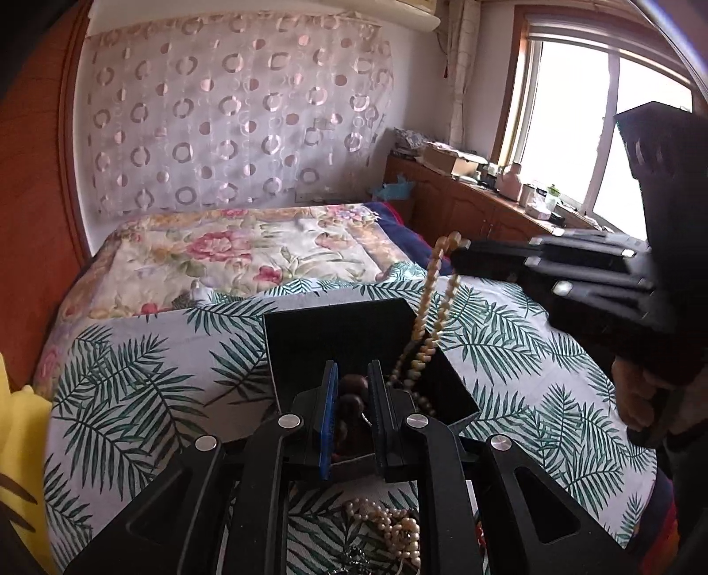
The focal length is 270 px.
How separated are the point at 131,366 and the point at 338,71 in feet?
6.876

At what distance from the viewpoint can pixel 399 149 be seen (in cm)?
195.5

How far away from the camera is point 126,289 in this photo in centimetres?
61.6

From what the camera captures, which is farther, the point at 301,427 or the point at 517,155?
the point at 517,155

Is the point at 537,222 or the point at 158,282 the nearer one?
the point at 158,282

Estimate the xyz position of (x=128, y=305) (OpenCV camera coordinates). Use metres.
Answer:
(-0.632, 0.013, 0.573)

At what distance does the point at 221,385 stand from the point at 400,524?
0.591 ft

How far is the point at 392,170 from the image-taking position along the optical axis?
202.2 cm

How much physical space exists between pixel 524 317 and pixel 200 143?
1975 millimetres

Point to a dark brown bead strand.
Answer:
(352, 400)

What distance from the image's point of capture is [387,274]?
2.689ft

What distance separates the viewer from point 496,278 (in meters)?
0.125

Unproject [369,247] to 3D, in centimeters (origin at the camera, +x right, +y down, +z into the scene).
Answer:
(6.4, -21.8, 108.2)

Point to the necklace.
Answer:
(422,314)

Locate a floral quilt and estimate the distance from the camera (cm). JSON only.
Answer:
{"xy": [248, 257], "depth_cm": 89.6}

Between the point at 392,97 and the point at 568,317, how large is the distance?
230.1 centimetres

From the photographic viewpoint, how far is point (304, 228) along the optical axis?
114.6cm

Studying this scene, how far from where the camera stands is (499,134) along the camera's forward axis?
1474mm

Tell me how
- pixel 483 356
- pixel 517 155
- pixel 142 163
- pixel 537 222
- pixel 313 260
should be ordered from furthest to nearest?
1. pixel 517 155
2. pixel 142 163
3. pixel 537 222
4. pixel 313 260
5. pixel 483 356

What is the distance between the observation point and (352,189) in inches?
81.47

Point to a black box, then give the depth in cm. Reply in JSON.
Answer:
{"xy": [341, 327], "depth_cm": 23.3}
